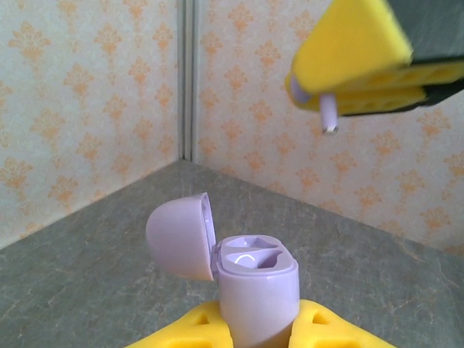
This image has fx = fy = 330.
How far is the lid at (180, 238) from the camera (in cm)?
7.9
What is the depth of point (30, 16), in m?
0.472
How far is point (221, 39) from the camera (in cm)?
72.3
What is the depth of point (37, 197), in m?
0.568
